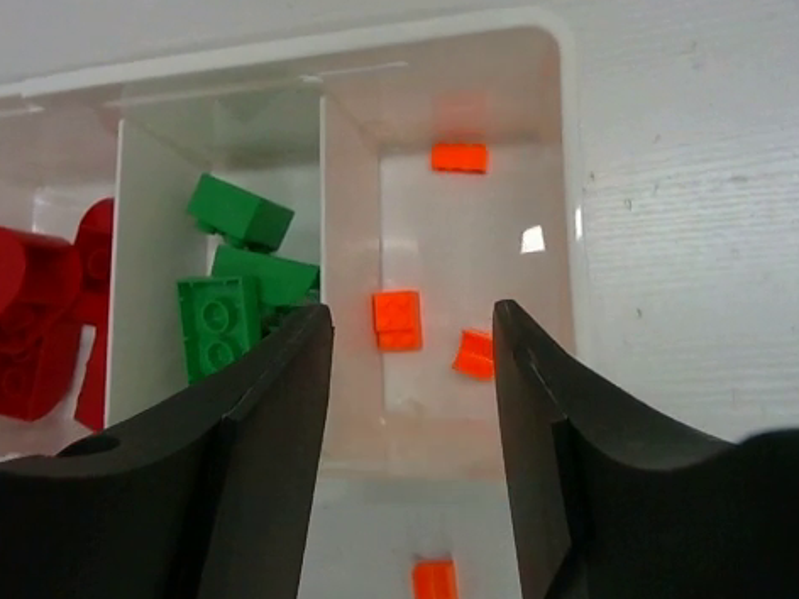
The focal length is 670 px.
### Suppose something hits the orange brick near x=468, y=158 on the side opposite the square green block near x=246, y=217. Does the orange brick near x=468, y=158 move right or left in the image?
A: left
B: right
A

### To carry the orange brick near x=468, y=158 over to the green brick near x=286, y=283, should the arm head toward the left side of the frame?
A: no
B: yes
B

